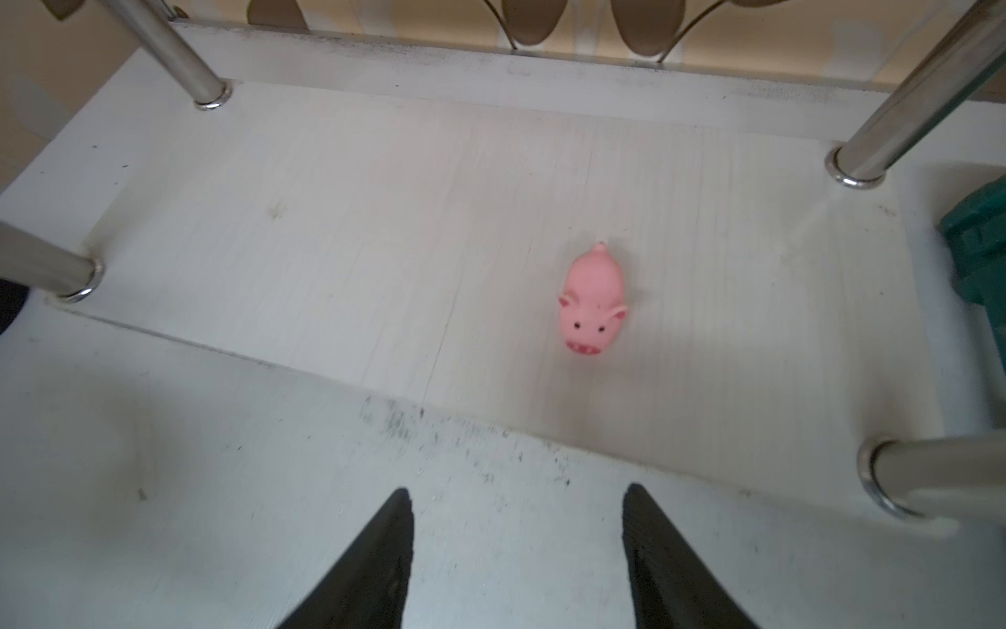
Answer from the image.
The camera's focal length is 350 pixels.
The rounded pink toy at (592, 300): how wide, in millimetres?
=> Something like 31 mm.
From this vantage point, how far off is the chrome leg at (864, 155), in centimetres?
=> Approximately 19.3 cm.
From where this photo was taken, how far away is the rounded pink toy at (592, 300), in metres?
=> Its depth is about 0.166 m.
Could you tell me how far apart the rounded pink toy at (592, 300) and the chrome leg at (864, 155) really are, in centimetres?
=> They're about 17.4 cm apart.
